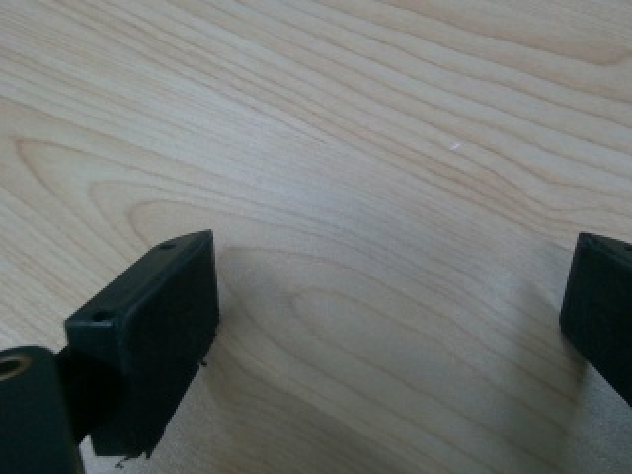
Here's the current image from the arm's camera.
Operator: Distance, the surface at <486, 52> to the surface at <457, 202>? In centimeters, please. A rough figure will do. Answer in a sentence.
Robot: I'd say 6 cm.
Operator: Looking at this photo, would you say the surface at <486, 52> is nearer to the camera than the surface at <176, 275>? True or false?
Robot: False.
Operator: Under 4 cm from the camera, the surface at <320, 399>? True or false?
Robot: False.
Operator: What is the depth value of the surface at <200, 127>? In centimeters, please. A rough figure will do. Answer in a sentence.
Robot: Its depth is about 13 cm.
